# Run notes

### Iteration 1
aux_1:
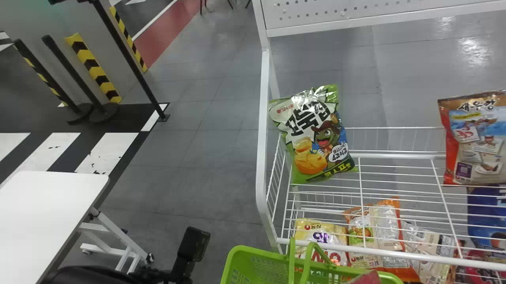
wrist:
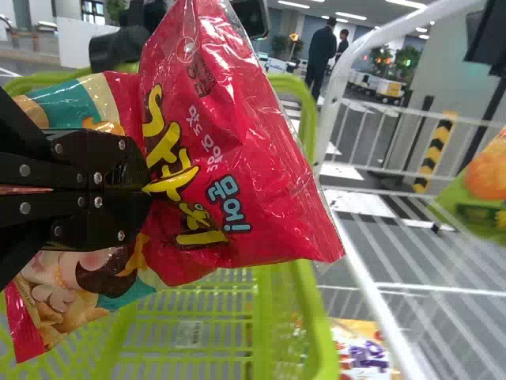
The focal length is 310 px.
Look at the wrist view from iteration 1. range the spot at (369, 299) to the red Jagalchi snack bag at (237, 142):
0.153m
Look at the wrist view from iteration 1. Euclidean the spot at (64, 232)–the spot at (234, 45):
0.098m

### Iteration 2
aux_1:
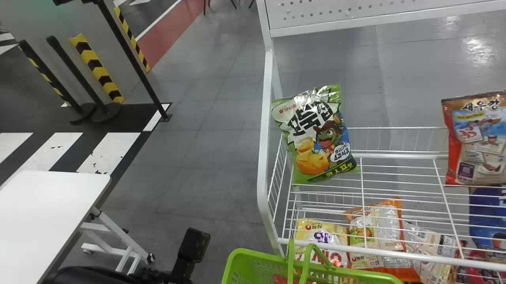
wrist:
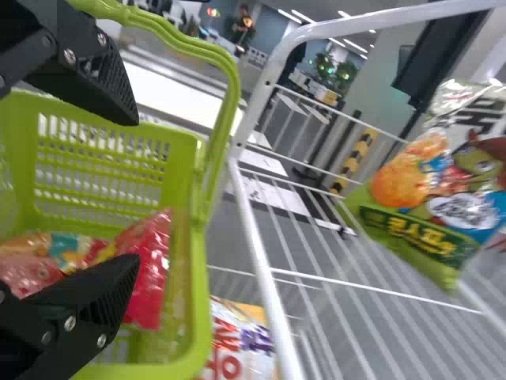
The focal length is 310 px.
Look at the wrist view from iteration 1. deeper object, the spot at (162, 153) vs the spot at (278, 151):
the spot at (162, 153)
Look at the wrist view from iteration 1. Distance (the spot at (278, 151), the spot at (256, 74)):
0.036m
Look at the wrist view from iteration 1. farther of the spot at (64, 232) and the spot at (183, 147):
the spot at (183, 147)
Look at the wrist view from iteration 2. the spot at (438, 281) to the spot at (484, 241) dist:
0.054m
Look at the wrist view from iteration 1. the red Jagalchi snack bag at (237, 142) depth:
0.117m
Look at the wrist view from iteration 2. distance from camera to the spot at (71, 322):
0.098m
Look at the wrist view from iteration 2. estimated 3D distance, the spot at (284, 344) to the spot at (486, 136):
0.293m
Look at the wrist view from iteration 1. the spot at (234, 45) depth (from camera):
0.131m
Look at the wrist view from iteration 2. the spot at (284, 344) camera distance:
0.165m
